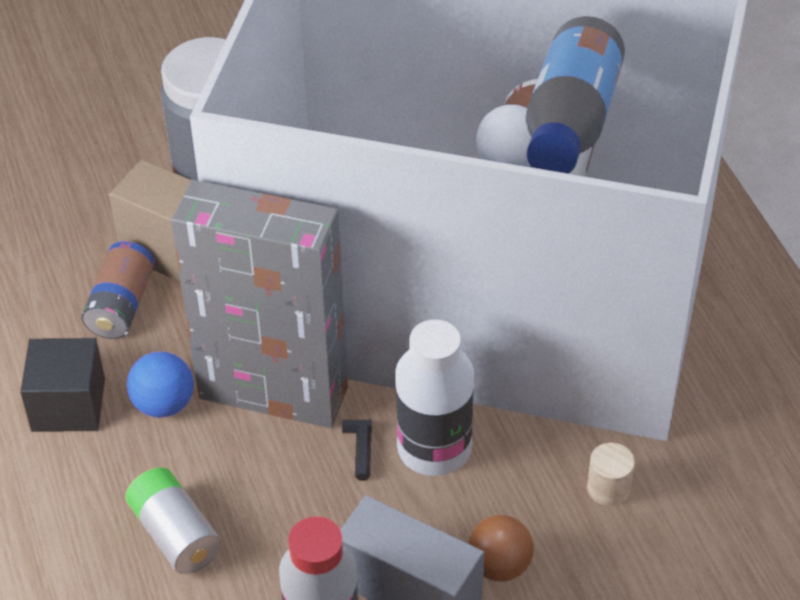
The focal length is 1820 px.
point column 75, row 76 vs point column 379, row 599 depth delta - 32 centimetres
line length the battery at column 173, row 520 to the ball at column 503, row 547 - 20 centimetres
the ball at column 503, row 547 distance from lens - 108 centimetres
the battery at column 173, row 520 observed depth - 110 centimetres
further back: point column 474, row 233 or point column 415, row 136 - point column 415, row 136
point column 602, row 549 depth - 112 centimetres
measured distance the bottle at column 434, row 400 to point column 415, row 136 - 27 centimetres
